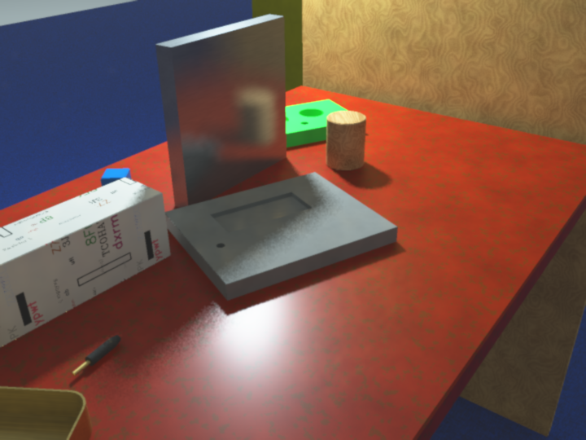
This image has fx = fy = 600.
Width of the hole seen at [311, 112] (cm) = 4.2
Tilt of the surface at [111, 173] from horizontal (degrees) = 1
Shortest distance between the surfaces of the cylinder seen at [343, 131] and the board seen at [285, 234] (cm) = 5.7
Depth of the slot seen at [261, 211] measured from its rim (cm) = 0.6
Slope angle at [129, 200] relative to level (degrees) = 0
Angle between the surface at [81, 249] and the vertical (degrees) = 0
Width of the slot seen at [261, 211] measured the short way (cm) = 5.0
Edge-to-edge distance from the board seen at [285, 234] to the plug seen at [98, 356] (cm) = 10.9
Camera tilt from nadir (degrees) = 61
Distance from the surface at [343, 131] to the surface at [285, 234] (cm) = 22.5
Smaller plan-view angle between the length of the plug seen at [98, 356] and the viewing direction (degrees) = 30
